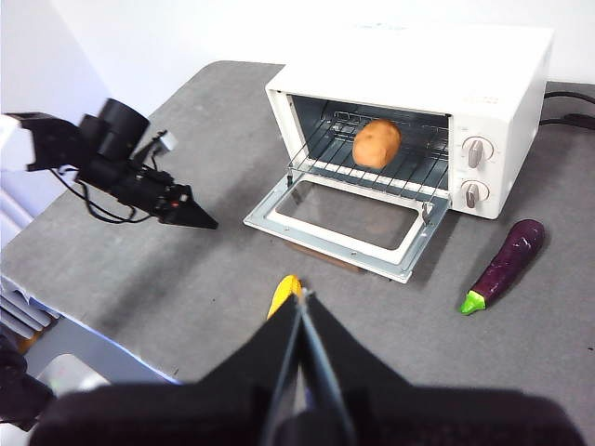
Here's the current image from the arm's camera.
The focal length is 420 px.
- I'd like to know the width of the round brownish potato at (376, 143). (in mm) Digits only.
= 65
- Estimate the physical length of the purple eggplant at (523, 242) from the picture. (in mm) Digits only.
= 148
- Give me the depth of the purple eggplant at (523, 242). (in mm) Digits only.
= 551
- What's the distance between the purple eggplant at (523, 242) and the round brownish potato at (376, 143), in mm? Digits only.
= 237
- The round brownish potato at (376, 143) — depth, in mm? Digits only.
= 608
